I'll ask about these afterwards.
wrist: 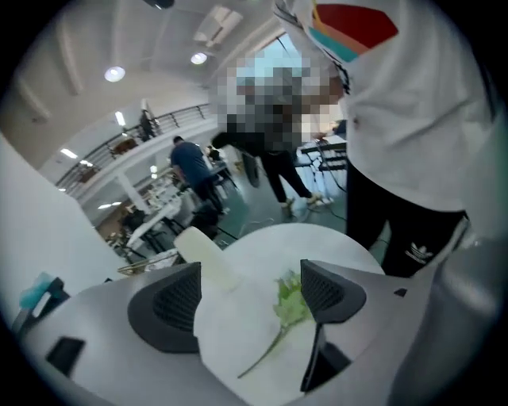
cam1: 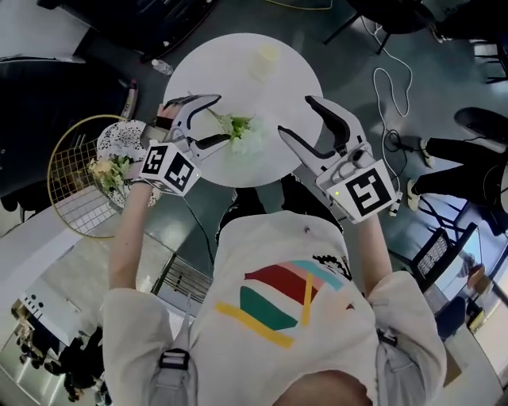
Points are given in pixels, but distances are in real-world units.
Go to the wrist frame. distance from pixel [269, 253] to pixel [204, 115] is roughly 6.66 m
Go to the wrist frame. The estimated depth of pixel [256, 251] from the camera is 0.38 m.
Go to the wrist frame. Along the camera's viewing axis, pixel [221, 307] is 0.26 m out.
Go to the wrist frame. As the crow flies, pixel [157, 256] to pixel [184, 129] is 4.87 m.
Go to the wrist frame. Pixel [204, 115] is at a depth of 4.70 m.
